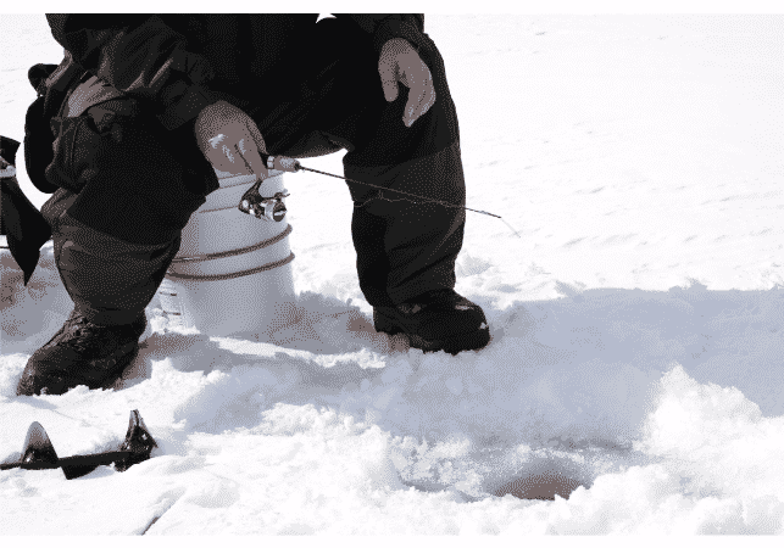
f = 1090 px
Q1. Please tell me the depth of the fishing reel as seen from the camera. (in meters) A rough figure will do. Digits only.
A1. 2.2

Q2. Which one is more distant from the lens: the white plastic bucket or the ice fishing rod?
A2. white plastic bucket

Q3. Compute the norm of the vector from the ice fishing rod at 293,167 to the black jacket sleeve at 138,60. (in meters) A rough figure will do. Digits only.
A3. 0.3

Q4. How far away from the viewer does the black snow pants sit in meters? A rough figure will do. Digits only.
A4. 2.3

Q5. What's the camera's distance to the winter boot at 82,357 in meters? A rough figure will do. Digits only.
A5. 2.3

Q6. Checking: how far is the black jacket sleeve at 138,60 from my camera right now in meters? A rough figure will do. Digits only.
A6. 2.0

Q7. What's the camera's distance to the point at 437,277 in meters? A rough figure will do. Digits only.
A7. 2.4

